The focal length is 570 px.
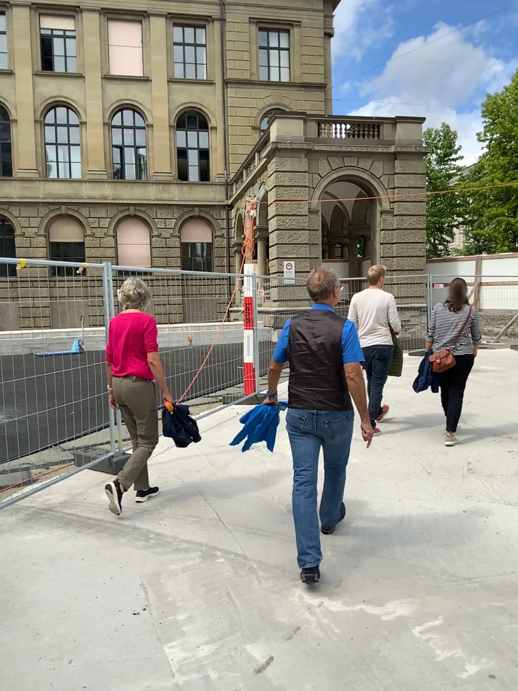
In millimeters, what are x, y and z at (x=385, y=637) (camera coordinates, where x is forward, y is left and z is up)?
(2590, -567, -1324)

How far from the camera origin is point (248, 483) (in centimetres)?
480

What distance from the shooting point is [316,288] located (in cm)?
325

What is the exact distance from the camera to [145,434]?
440cm

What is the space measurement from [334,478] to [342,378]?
2.60ft

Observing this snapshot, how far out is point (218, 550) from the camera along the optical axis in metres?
3.56

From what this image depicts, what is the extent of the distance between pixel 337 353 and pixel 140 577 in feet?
5.54

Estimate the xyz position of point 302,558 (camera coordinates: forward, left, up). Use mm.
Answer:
(3062, -225, -1148)

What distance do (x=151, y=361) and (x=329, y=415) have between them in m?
1.72

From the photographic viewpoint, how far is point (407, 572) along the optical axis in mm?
3162

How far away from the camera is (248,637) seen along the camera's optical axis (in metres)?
2.64

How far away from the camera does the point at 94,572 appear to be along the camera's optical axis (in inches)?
132

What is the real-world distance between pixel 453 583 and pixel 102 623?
181 centimetres

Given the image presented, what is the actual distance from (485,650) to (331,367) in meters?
1.50

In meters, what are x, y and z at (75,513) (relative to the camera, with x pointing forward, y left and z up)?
(4.39, 1.41, -1.29)

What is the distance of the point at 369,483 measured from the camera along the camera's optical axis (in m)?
4.68

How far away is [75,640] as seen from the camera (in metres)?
2.70
